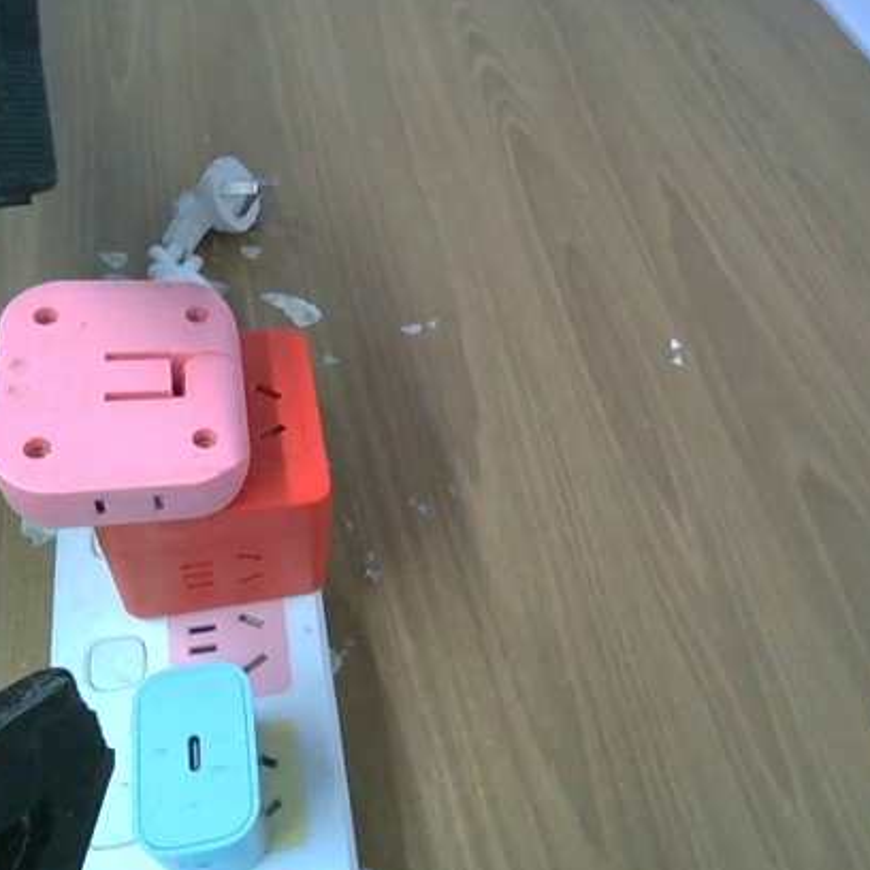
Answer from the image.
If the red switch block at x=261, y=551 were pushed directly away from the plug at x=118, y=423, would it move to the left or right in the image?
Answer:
right
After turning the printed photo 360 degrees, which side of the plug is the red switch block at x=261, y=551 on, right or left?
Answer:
right
